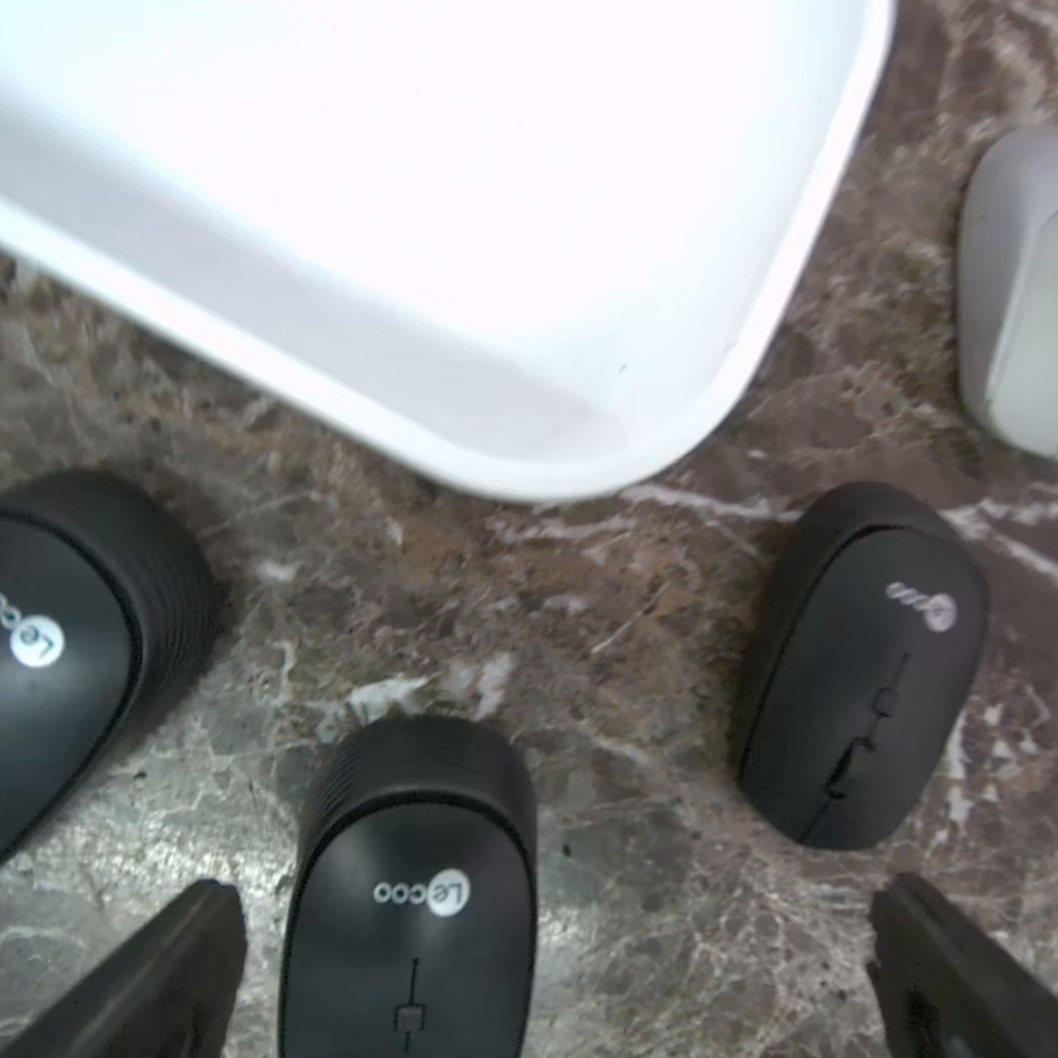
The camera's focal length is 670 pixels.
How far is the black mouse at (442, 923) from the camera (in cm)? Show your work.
Real size ≈ 5.6 cm
Edge pixels: (287, 923), (537, 923)
Apparent size = 537 − 287 = 250 px
Depth = focal length × real size / apparent size = 670 × 5.6 / 250 = 15.0 cm
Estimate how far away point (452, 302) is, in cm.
18.9
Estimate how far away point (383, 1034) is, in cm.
14.6
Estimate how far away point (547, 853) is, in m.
0.184
